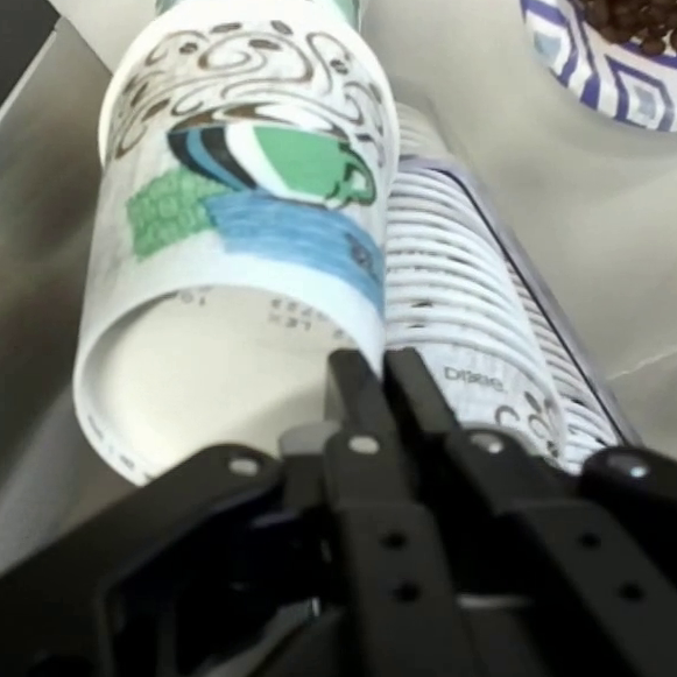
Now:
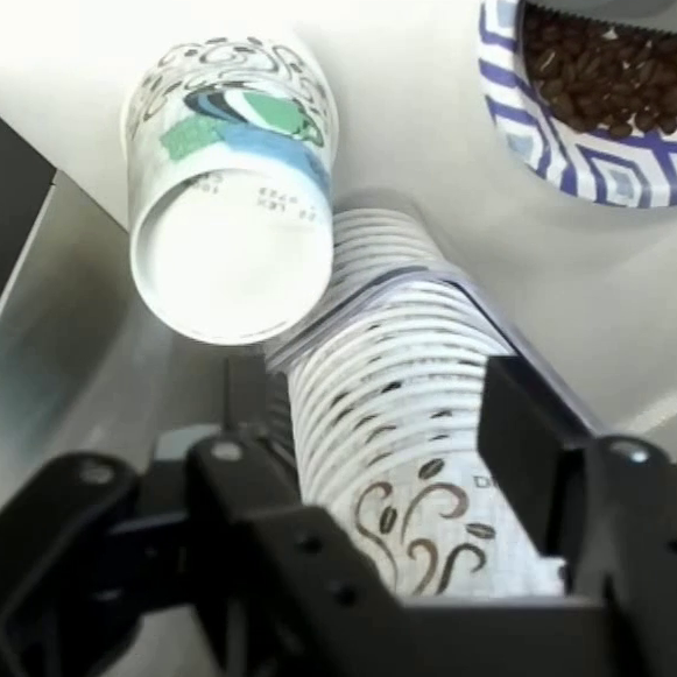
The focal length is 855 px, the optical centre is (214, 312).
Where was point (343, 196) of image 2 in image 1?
hidden
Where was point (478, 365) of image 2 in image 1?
[464, 261]
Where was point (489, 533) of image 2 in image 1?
hidden
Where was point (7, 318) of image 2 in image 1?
out of view
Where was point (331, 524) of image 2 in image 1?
on the gripper
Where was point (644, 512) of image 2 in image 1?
on the gripper
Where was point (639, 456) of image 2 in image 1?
on the gripper
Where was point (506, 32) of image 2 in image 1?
out of view
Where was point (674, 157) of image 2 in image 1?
out of view
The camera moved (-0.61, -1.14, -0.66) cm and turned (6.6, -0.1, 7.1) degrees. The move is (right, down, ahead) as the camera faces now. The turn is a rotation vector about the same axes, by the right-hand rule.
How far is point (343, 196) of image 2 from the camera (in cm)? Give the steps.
Match in image 1: hidden, so can't triangulate
Estimated depth ≈ 38.3 cm
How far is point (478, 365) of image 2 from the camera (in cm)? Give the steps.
Match in image 1: (464, 261)
Lens distortion: small
Corrected for the turn = (464, 261) rotated by (-6.6, 0.1, -7.1) degrees = (463, 329)
Disparity in y = 329 − 365 = -36 px
Pixels from centre = 329 − 312 = 17 px
Depth = (focal length × move down − pixels from centre × move ahead) ÷ disparity = (855 × (-1.14) − 17 × (-0.66)) ÷ (-36) = (-974.7 − (-11.22)) ÷ (-36) = -963.48 ÷ (-36) = 26.8 cm
